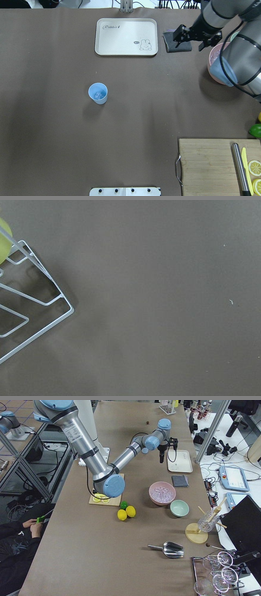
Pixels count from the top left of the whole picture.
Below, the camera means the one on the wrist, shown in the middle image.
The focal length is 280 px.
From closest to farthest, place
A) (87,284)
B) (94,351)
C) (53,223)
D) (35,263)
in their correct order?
(35,263)
(94,351)
(87,284)
(53,223)

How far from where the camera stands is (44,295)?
0.405 meters

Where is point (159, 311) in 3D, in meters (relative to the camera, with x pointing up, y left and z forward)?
(-0.019, -0.041, 0.392)

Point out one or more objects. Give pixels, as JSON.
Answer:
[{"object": "wire cup rack", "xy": [6, 308]}]

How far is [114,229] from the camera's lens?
428 millimetres

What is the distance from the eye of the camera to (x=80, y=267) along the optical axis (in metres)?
0.415

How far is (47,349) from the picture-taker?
1.263ft

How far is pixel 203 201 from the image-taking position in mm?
434

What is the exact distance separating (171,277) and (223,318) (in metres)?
0.095

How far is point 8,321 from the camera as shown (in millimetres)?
397

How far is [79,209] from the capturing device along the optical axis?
439 millimetres

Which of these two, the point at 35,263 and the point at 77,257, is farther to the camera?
the point at 77,257

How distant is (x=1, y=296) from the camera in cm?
40.8

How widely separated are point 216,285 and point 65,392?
0.260 m

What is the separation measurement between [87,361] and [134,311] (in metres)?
0.095

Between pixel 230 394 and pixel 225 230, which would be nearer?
pixel 230 394

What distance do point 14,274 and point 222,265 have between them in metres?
0.307

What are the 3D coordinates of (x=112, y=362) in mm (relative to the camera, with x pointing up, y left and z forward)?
(-89, 24, 376)
